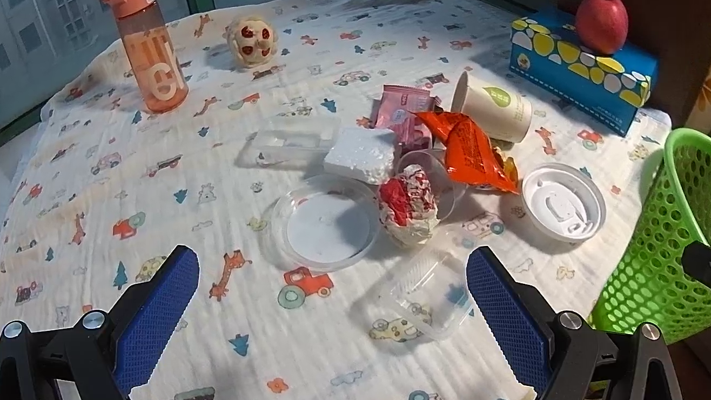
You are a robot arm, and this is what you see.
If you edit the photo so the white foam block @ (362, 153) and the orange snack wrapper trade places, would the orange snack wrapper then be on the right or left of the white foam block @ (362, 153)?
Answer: left
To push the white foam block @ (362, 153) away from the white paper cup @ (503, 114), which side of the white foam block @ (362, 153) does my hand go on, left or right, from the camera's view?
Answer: right
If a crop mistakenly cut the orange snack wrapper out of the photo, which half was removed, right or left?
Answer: right
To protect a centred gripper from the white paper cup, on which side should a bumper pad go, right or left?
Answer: right
